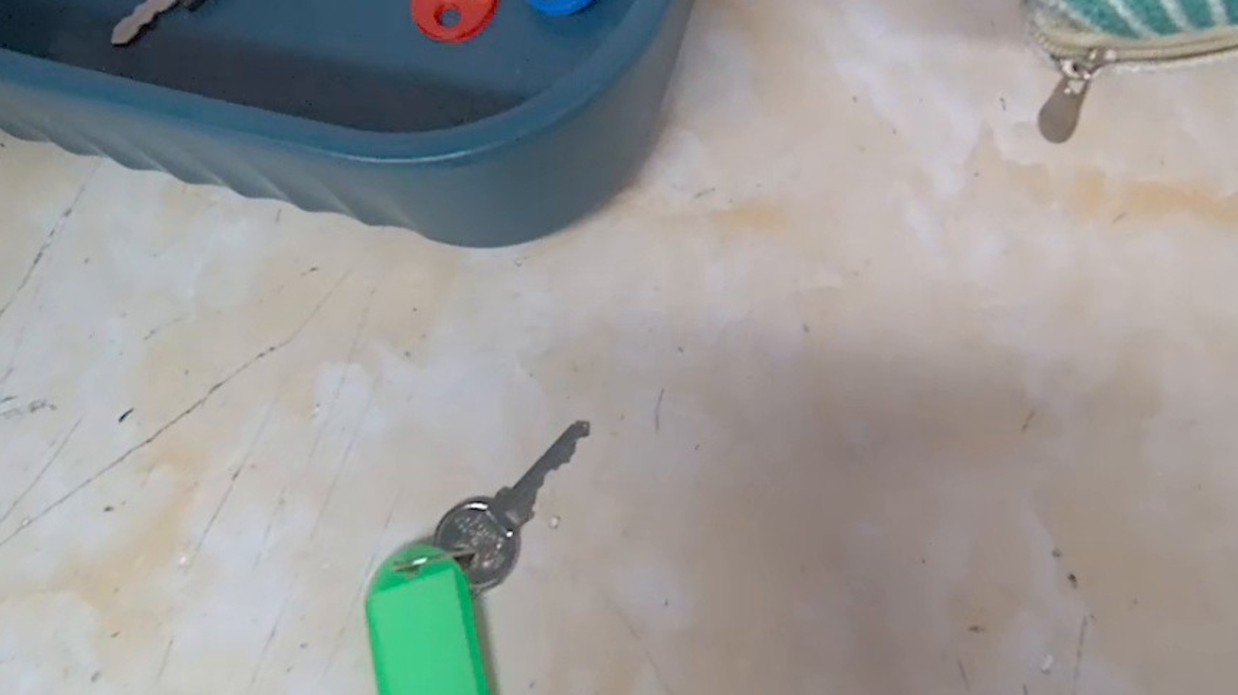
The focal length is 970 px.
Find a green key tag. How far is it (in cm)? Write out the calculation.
Location: (418, 600)
Edge pixels: (377, 684), (486, 667)
Size in pixels = √((486 − 377)² + (684 − 667)²) = 110 px
Real size ≈ 2.3 cm
Depth = focal length × real size / size in pixels = 970 × 2.3 / 110 = 20.3 cm
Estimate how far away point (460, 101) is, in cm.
24.6
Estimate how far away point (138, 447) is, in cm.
22.4
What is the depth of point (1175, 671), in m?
0.20
